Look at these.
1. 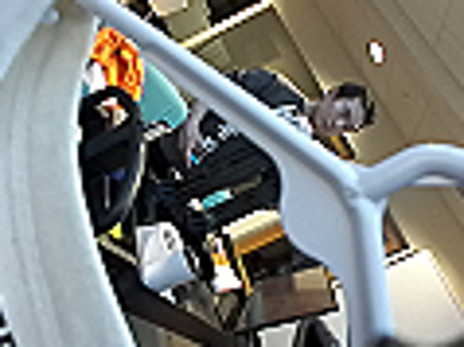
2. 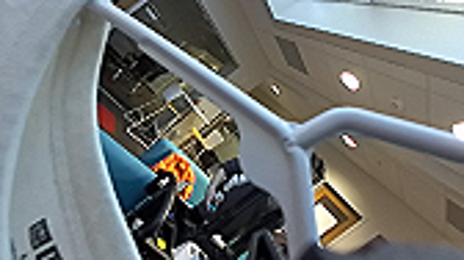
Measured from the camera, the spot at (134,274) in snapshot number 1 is eighty-eight centimetres away.
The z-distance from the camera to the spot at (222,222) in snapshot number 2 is one hundred fifty-four centimetres.
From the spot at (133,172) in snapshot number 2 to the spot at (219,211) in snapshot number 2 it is fifty-seven centimetres.
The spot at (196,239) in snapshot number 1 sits one hundred forty-one centimetres from the camera.
